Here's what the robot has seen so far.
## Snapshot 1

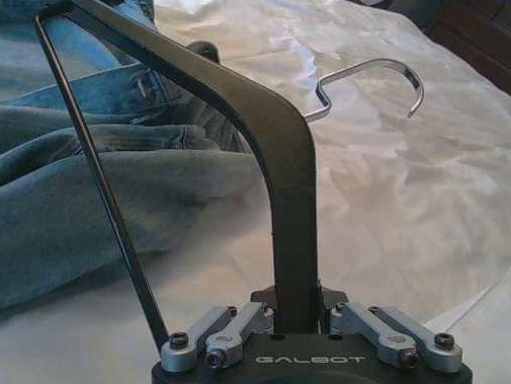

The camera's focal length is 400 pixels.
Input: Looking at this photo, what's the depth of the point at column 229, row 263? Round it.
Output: 41 cm
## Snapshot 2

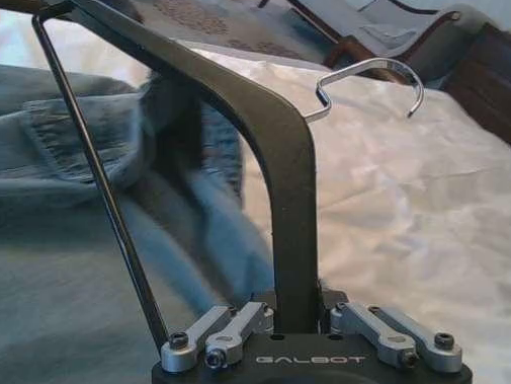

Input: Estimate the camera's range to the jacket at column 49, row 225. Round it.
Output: 40 cm
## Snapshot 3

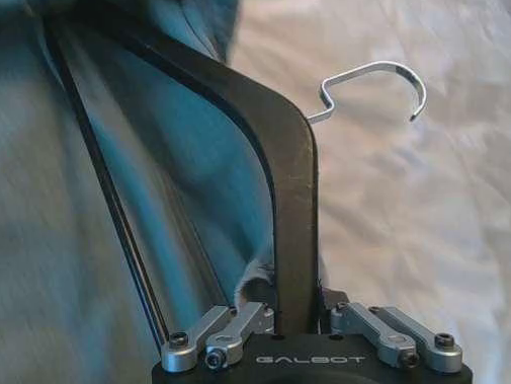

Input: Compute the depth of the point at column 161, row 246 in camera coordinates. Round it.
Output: 29 cm
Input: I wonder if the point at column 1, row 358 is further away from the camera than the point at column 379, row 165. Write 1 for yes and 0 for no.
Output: 0
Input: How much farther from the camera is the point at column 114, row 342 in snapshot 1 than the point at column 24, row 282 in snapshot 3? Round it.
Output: 4 cm
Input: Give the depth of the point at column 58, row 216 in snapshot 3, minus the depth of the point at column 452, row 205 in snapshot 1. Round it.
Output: -36 cm
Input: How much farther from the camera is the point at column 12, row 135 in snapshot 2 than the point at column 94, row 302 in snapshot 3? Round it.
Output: 12 cm
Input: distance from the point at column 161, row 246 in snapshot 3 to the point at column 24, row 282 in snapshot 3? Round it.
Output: 9 cm
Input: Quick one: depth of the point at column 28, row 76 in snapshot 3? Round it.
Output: 29 cm
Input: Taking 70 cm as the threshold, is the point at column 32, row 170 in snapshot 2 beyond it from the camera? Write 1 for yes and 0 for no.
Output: 0
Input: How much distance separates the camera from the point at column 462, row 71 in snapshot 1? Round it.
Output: 138 cm
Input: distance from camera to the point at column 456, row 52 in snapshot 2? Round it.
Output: 305 cm
